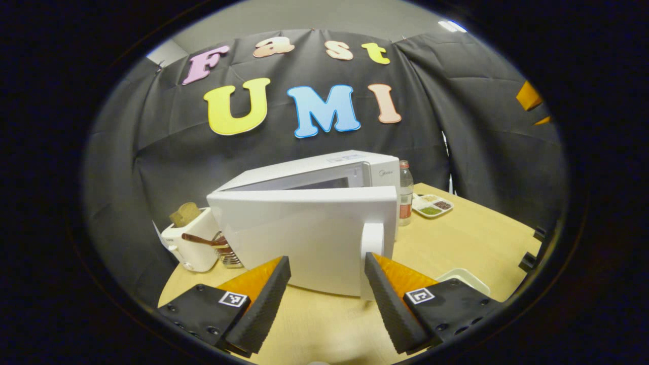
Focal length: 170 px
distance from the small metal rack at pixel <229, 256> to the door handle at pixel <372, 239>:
44.7 cm
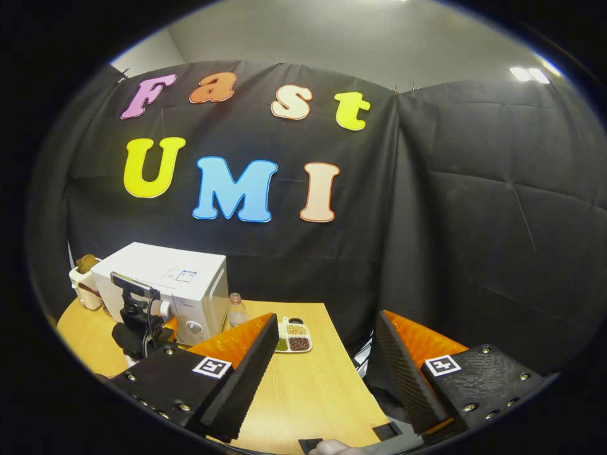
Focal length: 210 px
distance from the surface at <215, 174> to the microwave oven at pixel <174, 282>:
53.5 cm
